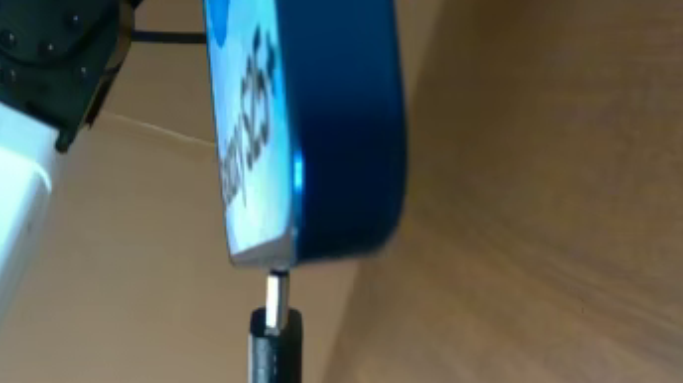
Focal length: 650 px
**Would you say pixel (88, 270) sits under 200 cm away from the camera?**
Yes.

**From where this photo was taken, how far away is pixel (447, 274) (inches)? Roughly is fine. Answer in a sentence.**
The range from the camera to pixel (447, 274) is 26 in.

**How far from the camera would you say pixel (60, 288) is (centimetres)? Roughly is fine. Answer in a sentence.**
The distance from the camera to pixel (60, 288) is 82 cm.

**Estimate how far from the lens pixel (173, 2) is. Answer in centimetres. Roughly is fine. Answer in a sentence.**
Seen from the camera, pixel (173, 2) lies at a depth of 78 cm.

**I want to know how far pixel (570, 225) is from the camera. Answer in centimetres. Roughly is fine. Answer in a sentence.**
Seen from the camera, pixel (570, 225) lies at a depth of 49 cm.

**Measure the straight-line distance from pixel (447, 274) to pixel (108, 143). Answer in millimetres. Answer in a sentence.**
The segment joining pixel (447, 274) and pixel (108, 143) has a length of 459 mm.

